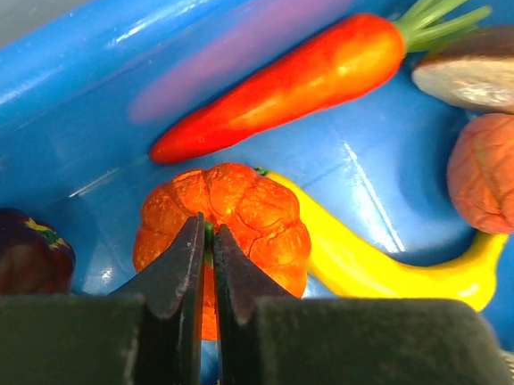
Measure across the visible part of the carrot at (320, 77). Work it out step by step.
True size ≈ 3.6 cm
Opposite edges: (303, 43), (334, 105)
Size in the image = √((334 - 303)² + (105 - 43)²) = 69 px
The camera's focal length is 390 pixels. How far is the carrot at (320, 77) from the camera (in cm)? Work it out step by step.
Depth = focal length · true size / size in the image = 390 · 3.6 / 69 = 20.3 cm
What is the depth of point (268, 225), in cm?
15.1
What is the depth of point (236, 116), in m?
0.196
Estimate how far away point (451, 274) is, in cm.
21.4
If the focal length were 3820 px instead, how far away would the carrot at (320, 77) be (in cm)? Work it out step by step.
Depth = focal length · true size / size in the image = 3820 · 3.6 / 69 = 199.3 cm
